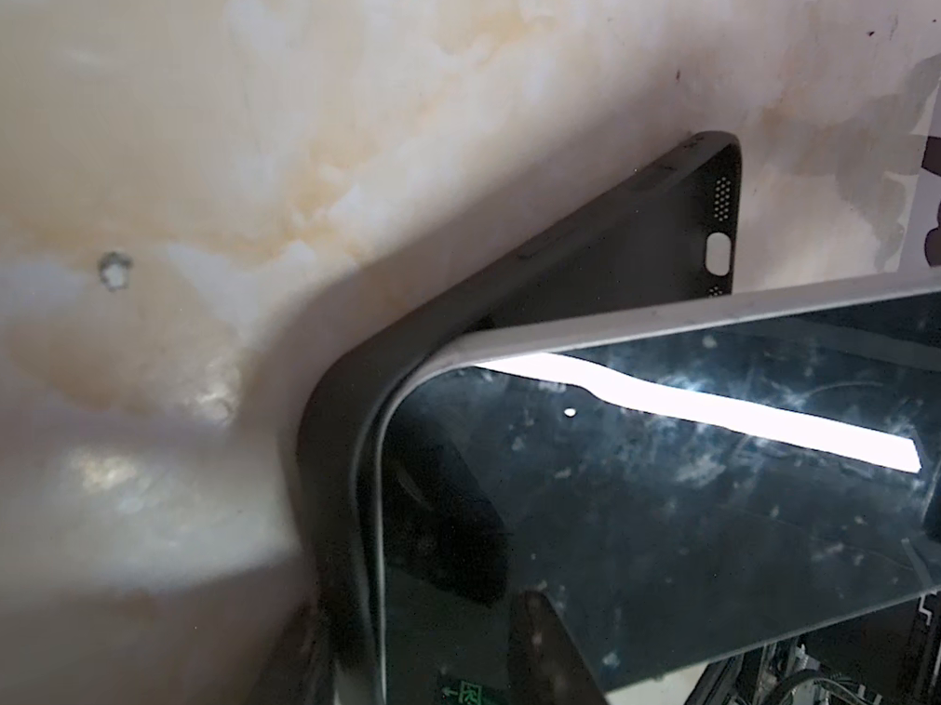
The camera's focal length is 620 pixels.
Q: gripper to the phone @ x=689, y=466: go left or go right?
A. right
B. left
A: A
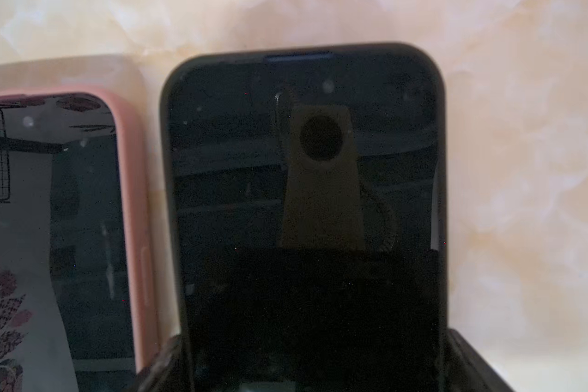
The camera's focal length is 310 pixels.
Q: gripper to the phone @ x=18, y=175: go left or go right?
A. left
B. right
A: A
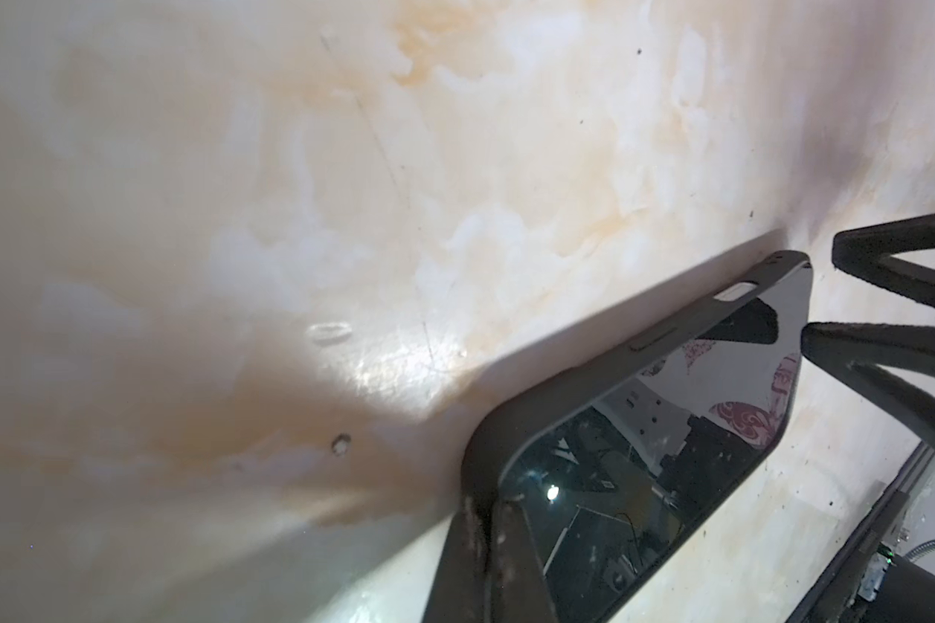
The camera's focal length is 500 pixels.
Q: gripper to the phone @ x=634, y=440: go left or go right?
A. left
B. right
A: B
